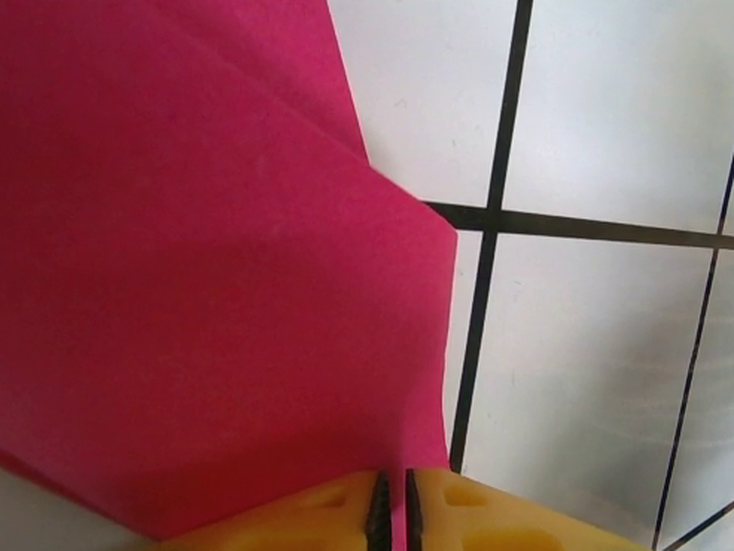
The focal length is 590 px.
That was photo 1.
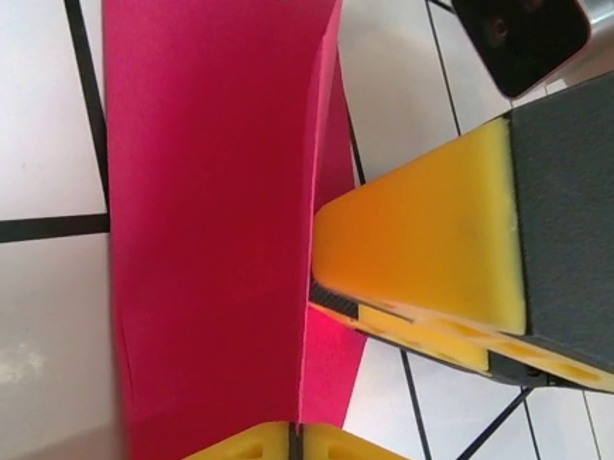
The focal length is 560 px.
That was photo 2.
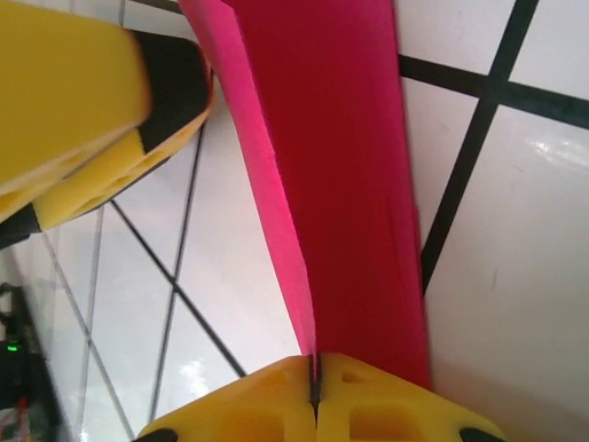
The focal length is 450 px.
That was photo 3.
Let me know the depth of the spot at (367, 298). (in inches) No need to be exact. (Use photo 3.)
It's about 4 inches away.
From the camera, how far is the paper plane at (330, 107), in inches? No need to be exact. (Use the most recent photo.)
I'd estimate 4 inches.
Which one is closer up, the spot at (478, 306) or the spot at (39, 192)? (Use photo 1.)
The spot at (39, 192) is closest.
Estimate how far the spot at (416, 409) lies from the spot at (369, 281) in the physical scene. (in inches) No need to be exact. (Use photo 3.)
Best guess: 1 inch.
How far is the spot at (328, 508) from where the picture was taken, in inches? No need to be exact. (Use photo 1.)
I'd estimate 3 inches.
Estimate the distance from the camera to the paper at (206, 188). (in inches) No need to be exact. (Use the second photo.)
About 5 inches from the camera.
